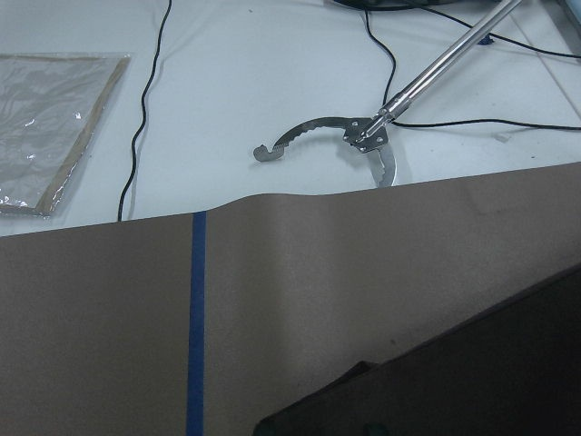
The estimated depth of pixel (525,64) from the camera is 53.5 cm.
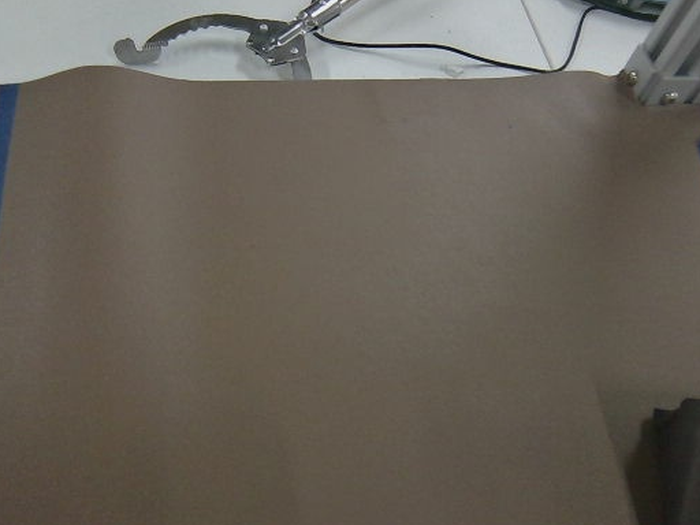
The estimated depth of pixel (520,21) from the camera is 61.3 cm.
